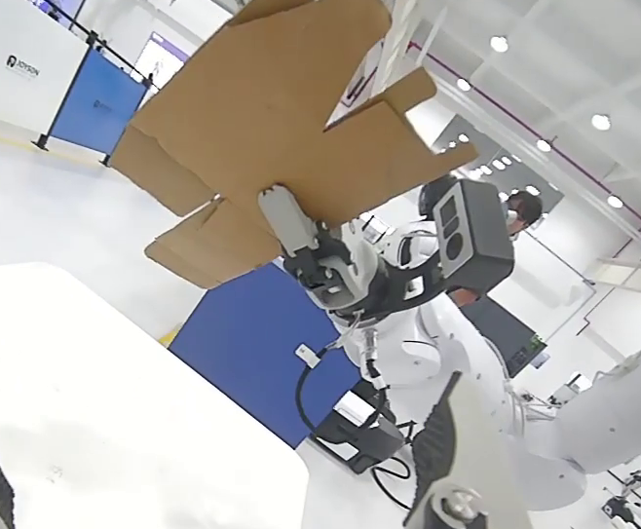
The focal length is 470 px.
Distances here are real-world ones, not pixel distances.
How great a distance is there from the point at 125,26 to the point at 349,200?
842.2 cm

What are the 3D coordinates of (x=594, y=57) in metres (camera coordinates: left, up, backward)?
(-4.054, 3.055, -8.550)

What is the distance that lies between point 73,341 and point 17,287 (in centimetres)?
12.4

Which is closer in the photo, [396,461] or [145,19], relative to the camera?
[396,461]

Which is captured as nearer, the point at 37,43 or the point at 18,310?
the point at 18,310

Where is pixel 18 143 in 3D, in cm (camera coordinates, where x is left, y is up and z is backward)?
(262.9, 113.1, -387.6)

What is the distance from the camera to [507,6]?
28.777ft

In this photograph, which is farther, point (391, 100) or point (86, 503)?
point (86, 503)

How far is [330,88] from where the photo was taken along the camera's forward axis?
0.276m

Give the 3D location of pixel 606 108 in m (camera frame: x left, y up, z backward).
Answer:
(-4.243, 2.295, -8.521)

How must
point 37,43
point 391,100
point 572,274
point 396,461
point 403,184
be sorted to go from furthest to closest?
1. point 572,274
2. point 37,43
3. point 396,461
4. point 403,184
5. point 391,100

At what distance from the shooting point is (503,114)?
9172mm

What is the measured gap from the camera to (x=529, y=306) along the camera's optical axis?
817.4cm

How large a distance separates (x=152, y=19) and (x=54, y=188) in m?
5.017

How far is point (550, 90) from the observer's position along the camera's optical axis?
9180mm

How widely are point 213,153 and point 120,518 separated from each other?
1.149 feet

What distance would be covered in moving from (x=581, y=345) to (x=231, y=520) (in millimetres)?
8167

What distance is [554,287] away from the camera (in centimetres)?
822.3

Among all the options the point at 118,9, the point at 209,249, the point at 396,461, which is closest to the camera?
the point at 209,249

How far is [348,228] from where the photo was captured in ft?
1.201

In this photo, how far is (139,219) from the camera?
438.0cm

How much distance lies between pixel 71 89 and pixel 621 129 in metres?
8.094

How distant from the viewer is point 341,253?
1.173 feet
